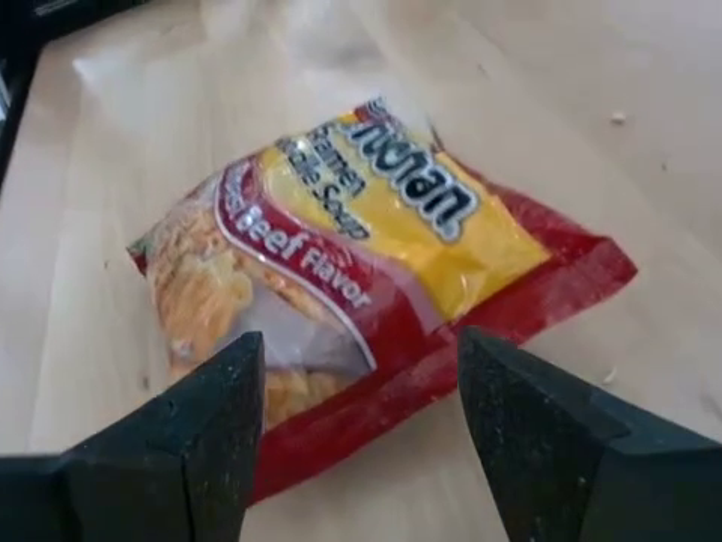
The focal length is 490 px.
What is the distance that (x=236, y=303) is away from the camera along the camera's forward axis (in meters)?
0.135

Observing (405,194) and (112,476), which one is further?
(405,194)

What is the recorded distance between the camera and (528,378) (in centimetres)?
8.1

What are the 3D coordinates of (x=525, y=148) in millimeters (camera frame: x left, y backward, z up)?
(-66, -204, 50)

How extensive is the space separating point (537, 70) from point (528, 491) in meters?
0.207

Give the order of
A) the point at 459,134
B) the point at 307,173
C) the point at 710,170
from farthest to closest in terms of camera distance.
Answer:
the point at 459,134, the point at 710,170, the point at 307,173

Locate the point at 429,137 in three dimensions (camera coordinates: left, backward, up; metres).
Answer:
(-0.030, -0.219, 0.059)

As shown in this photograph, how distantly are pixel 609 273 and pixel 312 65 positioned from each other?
0.209 meters

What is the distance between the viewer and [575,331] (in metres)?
0.155

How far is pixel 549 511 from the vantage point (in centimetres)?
7.4

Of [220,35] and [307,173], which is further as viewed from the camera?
[220,35]

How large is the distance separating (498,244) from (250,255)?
69 mm

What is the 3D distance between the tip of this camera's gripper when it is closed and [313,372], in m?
0.017

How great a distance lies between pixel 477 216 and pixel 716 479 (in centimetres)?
9.4

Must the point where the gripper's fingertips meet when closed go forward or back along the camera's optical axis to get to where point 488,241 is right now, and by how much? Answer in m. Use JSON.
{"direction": "forward", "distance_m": 0.020}

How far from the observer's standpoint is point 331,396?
0.121m

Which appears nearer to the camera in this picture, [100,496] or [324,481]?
[100,496]

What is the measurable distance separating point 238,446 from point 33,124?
1.070 feet

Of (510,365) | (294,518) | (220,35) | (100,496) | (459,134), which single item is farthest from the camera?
(220,35)

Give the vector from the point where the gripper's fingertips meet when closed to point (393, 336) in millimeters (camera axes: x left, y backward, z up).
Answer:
(-8, -13, 2)

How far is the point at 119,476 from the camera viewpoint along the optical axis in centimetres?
4.2

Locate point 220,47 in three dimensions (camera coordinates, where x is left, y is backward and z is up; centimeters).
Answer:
(9.2, -31.1, 14.7)

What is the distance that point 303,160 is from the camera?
161mm

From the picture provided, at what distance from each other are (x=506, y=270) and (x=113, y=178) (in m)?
0.214

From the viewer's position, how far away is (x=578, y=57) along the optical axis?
0.233 meters

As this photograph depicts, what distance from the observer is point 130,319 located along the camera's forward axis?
189mm

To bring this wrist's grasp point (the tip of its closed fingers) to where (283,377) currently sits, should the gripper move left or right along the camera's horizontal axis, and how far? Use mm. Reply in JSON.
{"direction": "left", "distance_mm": 19}
